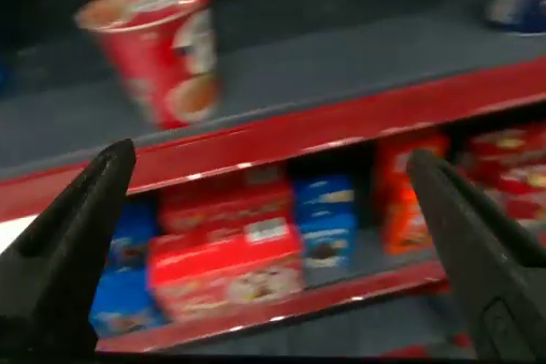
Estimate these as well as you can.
Which object has the greater depth, the dark blue biscuit box at pixel [325, 197] or the can at pixel [148, 24]?
A. the can
B. the dark blue biscuit box
B
will need to grip the dark blue biscuit box at pixel [325, 197], how wide is it
A. 12.3 cm
B. 6.5 cm
B
length the dark blue biscuit box at pixel [325, 197] please
A. 36.9 cm
B. 9.7 cm
C. 5.0 cm
D. 19.0 cm
B
